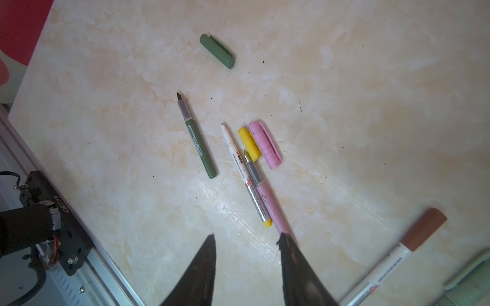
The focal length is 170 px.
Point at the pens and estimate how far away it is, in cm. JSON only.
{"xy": [201, 148], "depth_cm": 22.6}
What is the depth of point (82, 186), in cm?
30.3
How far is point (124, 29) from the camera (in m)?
0.28
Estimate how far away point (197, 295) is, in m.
0.06
